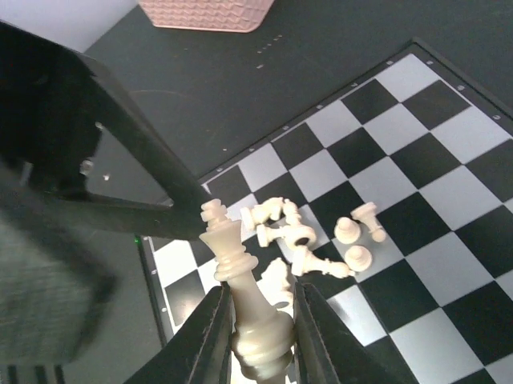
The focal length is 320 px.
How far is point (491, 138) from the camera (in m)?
0.195
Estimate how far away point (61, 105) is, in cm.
10.6
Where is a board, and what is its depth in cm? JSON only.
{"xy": [412, 140], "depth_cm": 21.3}
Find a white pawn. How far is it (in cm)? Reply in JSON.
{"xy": [348, 231], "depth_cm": 19.1}
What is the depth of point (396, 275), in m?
0.185
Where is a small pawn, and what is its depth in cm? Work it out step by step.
Location: (364, 214)
Edges: (361, 205), (379, 242)
Apparent size = sqrt((379 - 361)**2 + (242 - 205)**2) = 41 px
Physical size ~ 2.5 cm
Depth = focal length * physical size / apparent size = 320 * 2.5 / 41 = 19.5 cm
